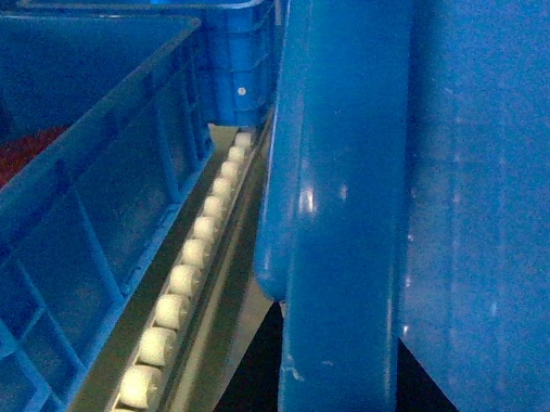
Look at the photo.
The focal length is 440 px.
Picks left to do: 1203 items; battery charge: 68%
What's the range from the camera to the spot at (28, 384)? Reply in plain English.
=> The distance between the lens and the spot at (28, 384) is 27.1cm.
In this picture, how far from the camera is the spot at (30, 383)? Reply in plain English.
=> The camera sees the spot at (30, 383) at a depth of 27.3cm.
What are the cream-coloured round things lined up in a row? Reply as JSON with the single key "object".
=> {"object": "rollers"}
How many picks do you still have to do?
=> I have 1203 items left to pick.
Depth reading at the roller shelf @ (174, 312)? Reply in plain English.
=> As far as I can tell, the roller shelf @ (174, 312) is 38.0cm from the camera.
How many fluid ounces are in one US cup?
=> 8 fluid ounces.
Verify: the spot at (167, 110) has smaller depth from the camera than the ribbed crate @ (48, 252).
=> no
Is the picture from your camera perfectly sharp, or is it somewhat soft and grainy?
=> Somewhat soft and grainy.
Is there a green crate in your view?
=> No, none is visible.
